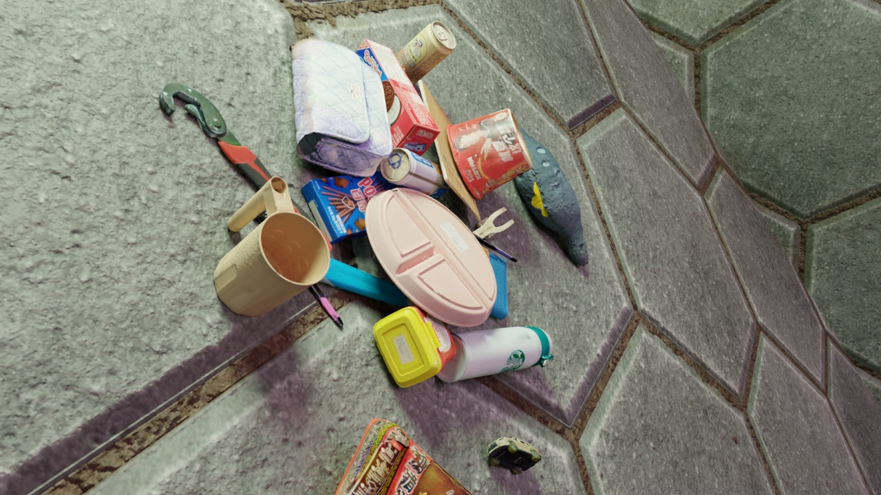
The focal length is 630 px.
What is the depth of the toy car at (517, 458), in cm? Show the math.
Edge pixels: (488, 445), (538, 461)
Real span across the view ≈ 7.2 cm
Apparent span = √((538 − 488)² + (461 − 445)²) = 52 px
Depth = focal length × real span / apparent span = 630 × 7.2 / 52 = 87.2 cm
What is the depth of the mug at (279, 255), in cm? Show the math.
Edge pixels: (218, 298), (317, 227)
Real span across the view ≈ 13.1 cm
Apparent span = √((317 − 218)² + (298 − 227)²) = 122 px
Depth = focal length × real span / apparent span = 630 × 13.1 / 122 = 67.6 cm
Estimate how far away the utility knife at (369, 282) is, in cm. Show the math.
Edge pixels: (327, 271), (408, 304)
Real span across the view ≈ 11.6 cm
Apparent span = √((408 − 327)² + (304 − 271)²) = 87 px
Depth = focal length × real span / apparent span = 630 × 11.6 / 87 = 84.0 cm
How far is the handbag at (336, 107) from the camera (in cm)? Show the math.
Edge pixels: (342, 45), (342, 173)
Real span across the view ≈ 17.8 cm
Apparent span = 173 − 45 = 128 px
Depth = focal length × real span / apparent span = 630 × 17.8 / 128 = 87.6 cm
